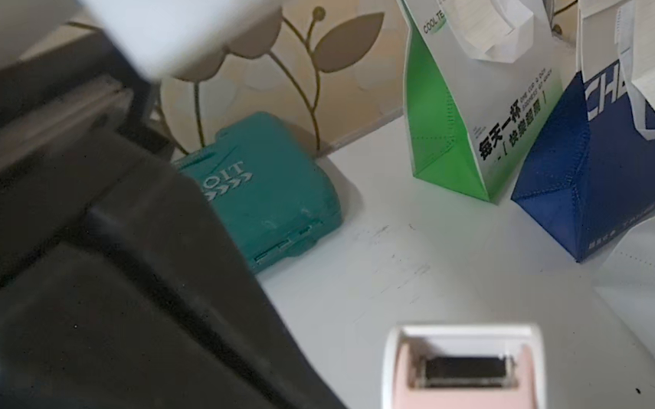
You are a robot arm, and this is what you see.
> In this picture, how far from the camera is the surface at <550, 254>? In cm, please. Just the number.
49.4
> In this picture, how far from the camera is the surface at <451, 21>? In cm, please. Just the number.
48.0
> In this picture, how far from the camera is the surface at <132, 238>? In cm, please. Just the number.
10.3
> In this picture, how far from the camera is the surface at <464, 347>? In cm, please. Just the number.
8.0
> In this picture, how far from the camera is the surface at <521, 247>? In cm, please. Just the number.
50.9
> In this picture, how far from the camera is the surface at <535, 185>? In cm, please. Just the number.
48.8
